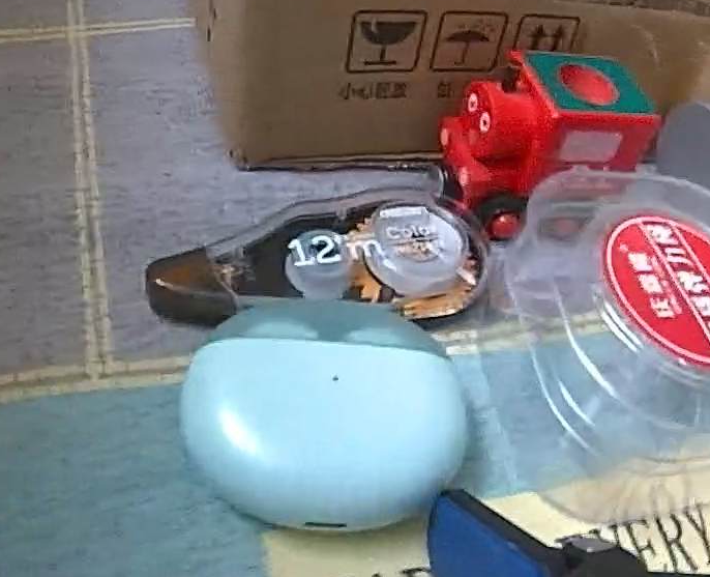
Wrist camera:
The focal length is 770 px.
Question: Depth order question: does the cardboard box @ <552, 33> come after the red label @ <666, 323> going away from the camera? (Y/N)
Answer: Y

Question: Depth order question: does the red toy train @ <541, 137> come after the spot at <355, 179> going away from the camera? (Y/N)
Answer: N

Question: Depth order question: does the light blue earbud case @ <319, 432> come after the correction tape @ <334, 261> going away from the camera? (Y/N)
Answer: N

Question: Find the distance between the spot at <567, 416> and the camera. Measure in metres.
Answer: 0.152

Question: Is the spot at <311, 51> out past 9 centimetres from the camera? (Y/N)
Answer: Y

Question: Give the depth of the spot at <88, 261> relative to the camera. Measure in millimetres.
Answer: 180

